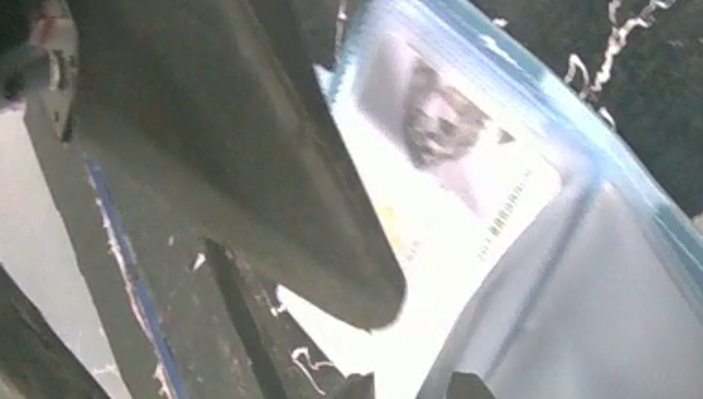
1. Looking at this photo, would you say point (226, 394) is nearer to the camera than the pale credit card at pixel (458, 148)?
no
